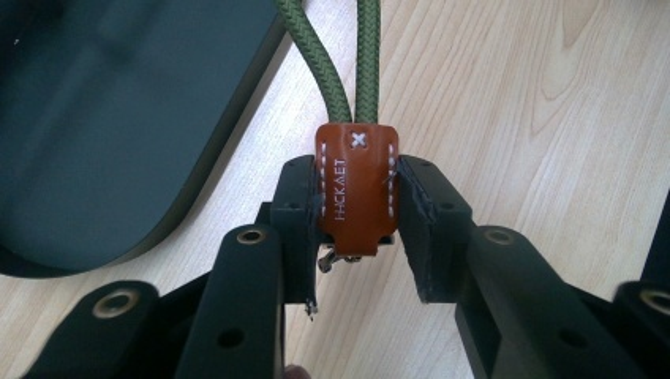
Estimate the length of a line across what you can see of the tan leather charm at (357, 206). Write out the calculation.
True span: about 4.0 cm
Edges: (357, 123), (357, 255)
Span in pixels = 255 - 123 = 132 px
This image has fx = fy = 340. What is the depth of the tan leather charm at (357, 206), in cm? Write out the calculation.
Depth = focal length * true span / span in pixels = 340 * 4.0 / 132 = 10.3 cm
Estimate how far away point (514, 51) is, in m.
0.238
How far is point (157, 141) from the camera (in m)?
0.220
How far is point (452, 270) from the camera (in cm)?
8.2
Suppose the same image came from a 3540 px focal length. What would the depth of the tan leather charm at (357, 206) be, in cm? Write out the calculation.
Depth = focal length * true span / span in pixels = 3540 * 4.0 / 132 = 107.3 cm
